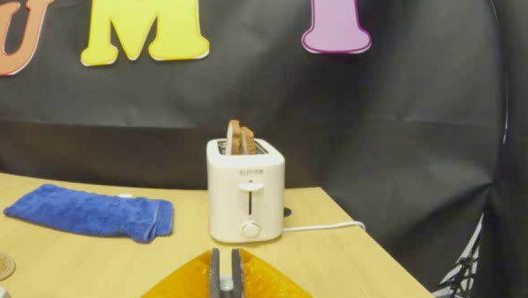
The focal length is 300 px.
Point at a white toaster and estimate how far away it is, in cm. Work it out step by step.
Pixel: (246, 177)
Endpoints: (208, 191), (283, 191)
Apparent size = 283 - 208 = 75 px
Physical size ≈ 11.4 cm
Distance = focal length · physical size / apparent size = 300 · 11.4 / 75 = 45.6 cm
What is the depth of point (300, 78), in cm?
60.6
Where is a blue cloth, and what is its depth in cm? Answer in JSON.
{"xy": [72, 211], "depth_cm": 52.0}
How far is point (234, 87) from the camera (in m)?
0.63
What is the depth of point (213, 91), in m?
0.64
